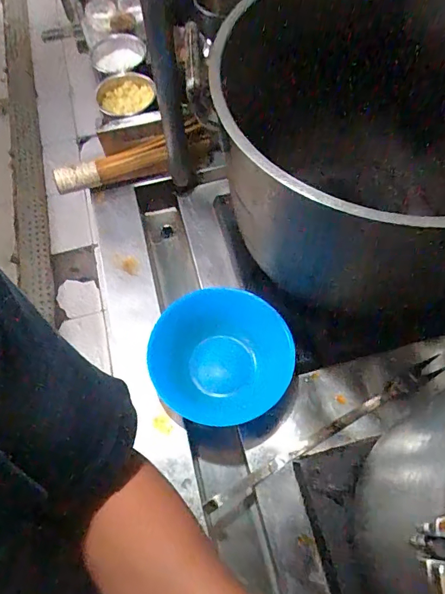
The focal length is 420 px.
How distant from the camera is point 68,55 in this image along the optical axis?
1820 mm

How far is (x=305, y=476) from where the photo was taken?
60.6cm

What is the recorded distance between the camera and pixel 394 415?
0.643m

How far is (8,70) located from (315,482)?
2.065 m

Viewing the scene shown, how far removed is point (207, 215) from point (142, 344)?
27.2 cm

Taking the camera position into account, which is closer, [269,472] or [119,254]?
[269,472]

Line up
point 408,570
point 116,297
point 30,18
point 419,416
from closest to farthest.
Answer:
point 408,570, point 419,416, point 116,297, point 30,18

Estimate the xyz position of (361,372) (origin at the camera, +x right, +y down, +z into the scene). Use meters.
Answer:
(0.225, 0.123, 0.687)

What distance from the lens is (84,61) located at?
5.750 ft

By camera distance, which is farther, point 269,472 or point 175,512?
point 269,472

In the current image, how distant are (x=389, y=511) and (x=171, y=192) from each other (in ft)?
2.092

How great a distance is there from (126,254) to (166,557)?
1.717 ft

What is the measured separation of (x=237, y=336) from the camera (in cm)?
67.2

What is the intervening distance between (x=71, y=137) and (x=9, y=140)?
242 mm

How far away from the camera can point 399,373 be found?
67.8 centimetres

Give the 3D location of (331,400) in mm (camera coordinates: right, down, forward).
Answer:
(172, 163, 668)

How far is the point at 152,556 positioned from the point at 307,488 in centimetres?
35.2

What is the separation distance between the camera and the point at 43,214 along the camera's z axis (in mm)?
1675

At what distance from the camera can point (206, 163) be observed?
0.837m

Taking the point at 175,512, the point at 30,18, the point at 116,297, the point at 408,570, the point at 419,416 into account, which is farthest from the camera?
the point at 30,18

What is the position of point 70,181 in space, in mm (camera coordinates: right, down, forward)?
(-275, -209, 767)

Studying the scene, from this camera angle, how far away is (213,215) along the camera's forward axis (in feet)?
2.656
